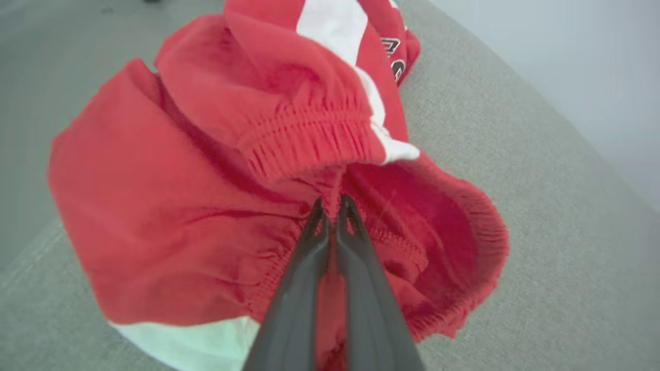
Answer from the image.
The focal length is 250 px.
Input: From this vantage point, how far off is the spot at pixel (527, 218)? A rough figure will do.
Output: about 191 mm
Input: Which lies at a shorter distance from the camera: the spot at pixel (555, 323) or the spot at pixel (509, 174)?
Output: the spot at pixel (555, 323)
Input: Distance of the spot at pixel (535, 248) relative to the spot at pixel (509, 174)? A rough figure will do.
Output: about 61 mm
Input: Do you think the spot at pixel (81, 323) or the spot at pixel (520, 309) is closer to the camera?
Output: the spot at pixel (81, 323)
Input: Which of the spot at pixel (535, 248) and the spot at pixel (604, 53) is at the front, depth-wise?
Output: the spot at pixel (535, 248)
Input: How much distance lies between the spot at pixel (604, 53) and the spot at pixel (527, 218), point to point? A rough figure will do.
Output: about 297 mm
